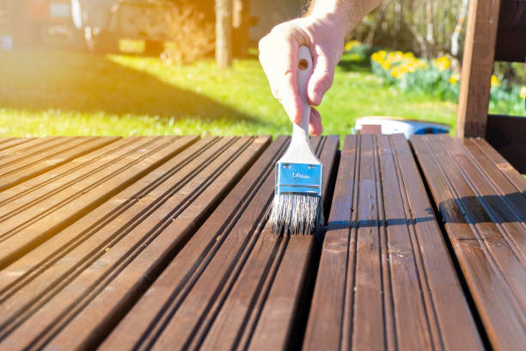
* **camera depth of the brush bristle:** 1.02 m
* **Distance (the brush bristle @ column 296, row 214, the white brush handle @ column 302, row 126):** 0.09 m
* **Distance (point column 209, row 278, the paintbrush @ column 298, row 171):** 0.19 m
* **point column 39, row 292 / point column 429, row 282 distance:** 0.36 m
